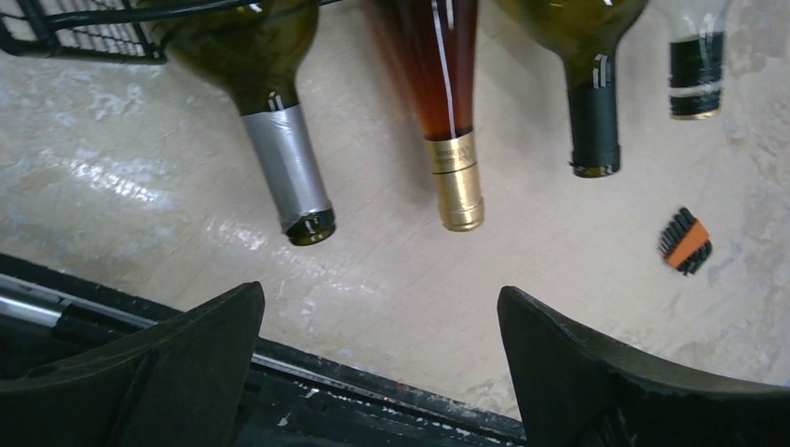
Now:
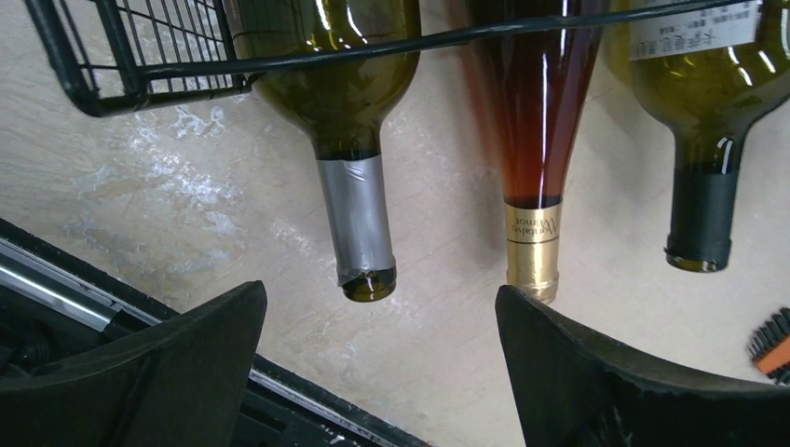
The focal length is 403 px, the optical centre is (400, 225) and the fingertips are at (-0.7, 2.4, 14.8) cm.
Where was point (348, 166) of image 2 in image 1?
[271, 117]
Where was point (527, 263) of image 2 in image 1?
[453, 191]
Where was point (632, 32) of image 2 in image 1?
out of view
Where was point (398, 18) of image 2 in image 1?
out of view
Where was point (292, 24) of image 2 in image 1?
out of view
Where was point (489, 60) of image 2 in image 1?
[385, 5]
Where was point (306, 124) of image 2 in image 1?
[224, 81]
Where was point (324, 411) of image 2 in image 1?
[296, 370]
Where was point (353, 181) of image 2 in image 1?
[278, 131]
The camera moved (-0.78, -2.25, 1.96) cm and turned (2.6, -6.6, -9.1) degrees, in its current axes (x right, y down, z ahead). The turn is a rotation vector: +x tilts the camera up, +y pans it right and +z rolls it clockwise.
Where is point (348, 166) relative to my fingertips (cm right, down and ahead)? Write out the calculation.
In image 1: (271, 117)
Lens distortion: small
Without the rotation = (271, 117) rotated by (-2.6, 6.6, 9.1) degrees = (338, 124)
Shift in y = 124 − 166 = -42 px
Pixels from centre = 124 − 225 = -101 px
Depth = (focal length × move down − pixels from centre × move ahead) ÷ shift = (403 × (-2.25) − (-101) × 1.96) ÷ (-42) = (-906.75 − (-197.96)) ÷ (-42) = -708.79 ÷ (-42) = 16.9 cm
Right of the camera = (x − centre x) × depth ÷ focal length = (348 − 400) × 16.9 ÷ 403 = -2.2 cm
Down from the camera = (y − centre y) × depth ÷ focal length = (166 − 225) × 16.9 ÷ 403 = -2.5 cm
From the fingertips = (right, down, depth) − fingertips = (-2.2, -2.5, 16.9) − (-0.7, 2.4, 14.8) = (-1.5, -4.9, 2.1) cm
Between the fingers? no
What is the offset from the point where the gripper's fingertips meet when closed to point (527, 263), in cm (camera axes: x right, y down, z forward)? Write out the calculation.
In image 1: (453, 191)
Lens distortion: small
Without the rotation = (453, 191) rotated by (-2.6, 6.6, 9.1) degrees = (504, 221)
Shift in y = 221 − 263 = -42 px
Pixels from centre = 221 − 225 = -4 px
Depth = (focal length × move down − pixels from centre × move ahead) ÷ shift = (403 × (-2.25) − (-4) × 1.96) ÷ (-42) = (-906.75 − (-7.84)) ÷ (-42) = -898.91 ÷ (-42) = 21.4 cm
Right of the camera = (x − centre x) × depth ÷ focal length = (527 − 400) × 21.4 ÷ 403 = 6.7 cm
Down from the camera = (y − centre y) × depth ÷ focal length = (263 − 225) × 21.4 ÷ 403 = 2.0 cm
From the fingertips = (right, down, depth) − fingertips = (6.7, 2.0, 21.4) − (-0.7, 2.4, 14.8) = (7.4, -0.4, 6.6) cm
Between the fingers? no
